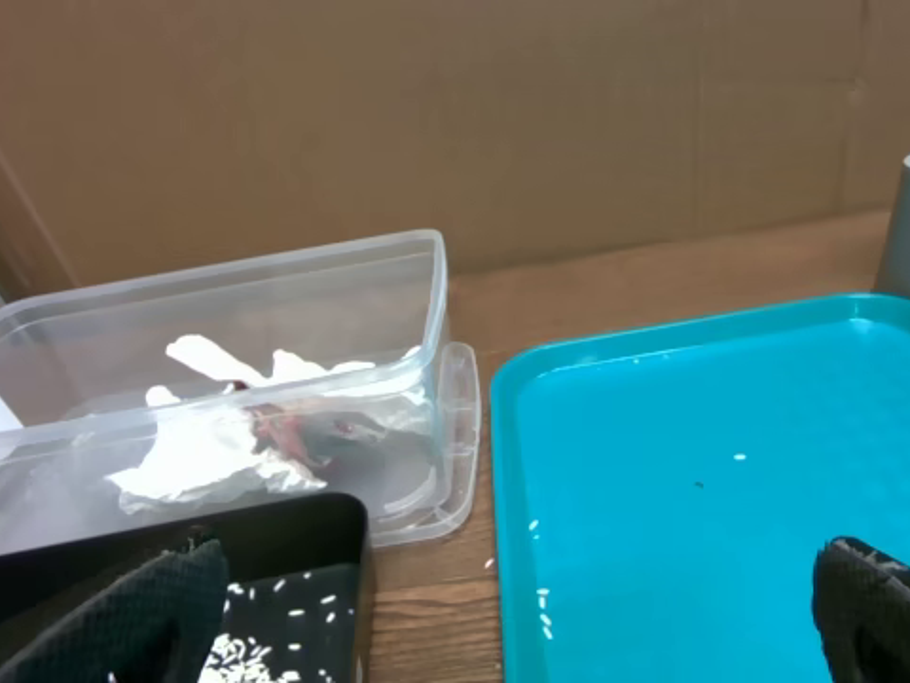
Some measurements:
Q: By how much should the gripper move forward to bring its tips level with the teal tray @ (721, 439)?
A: approximately 222 mm
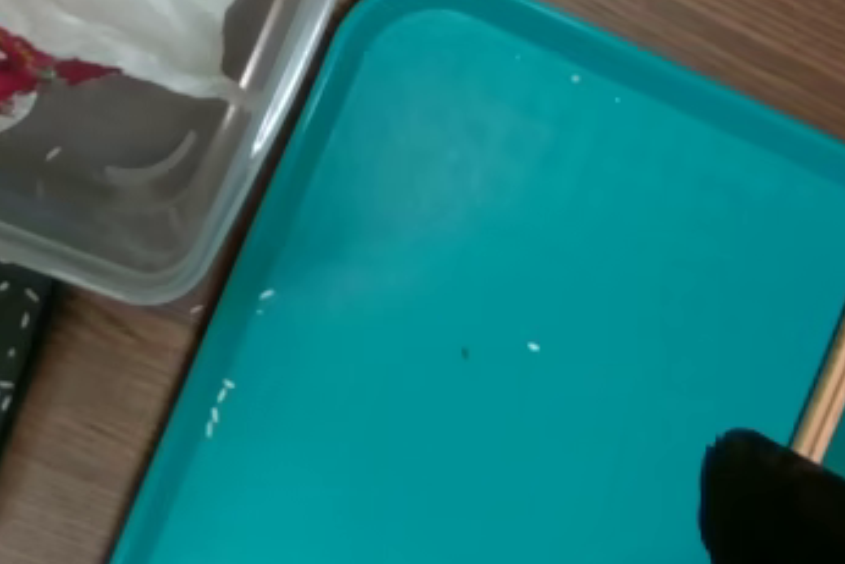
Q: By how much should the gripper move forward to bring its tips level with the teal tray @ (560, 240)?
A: approximately 227 mm
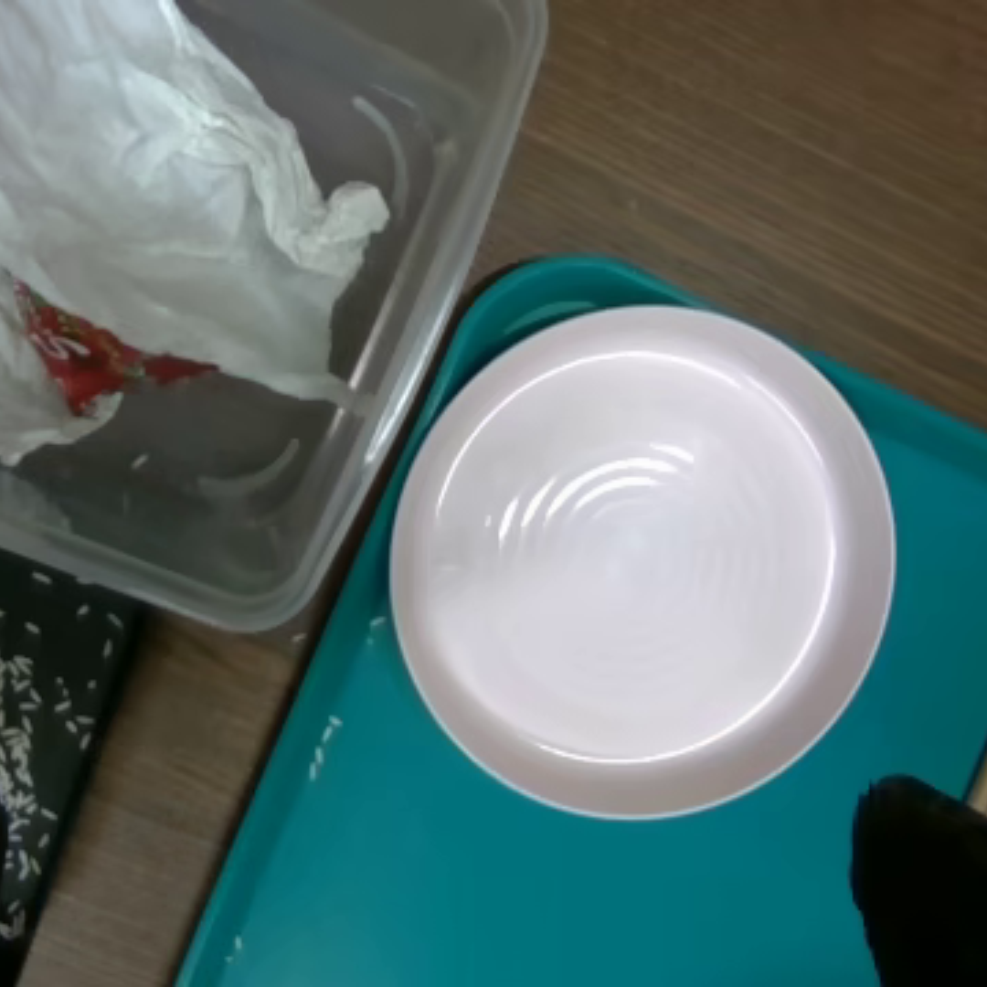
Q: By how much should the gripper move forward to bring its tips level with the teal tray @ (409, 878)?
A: approximately 173 mm
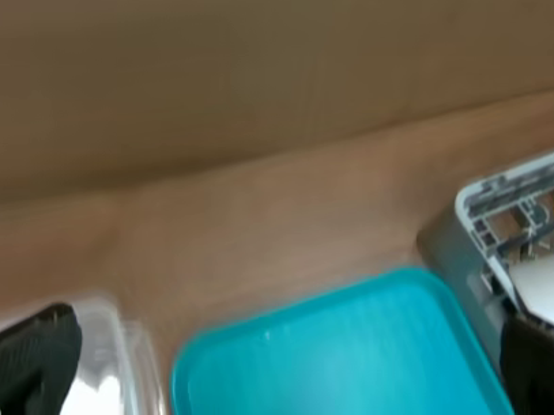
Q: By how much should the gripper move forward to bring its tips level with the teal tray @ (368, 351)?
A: approximately 253 mm
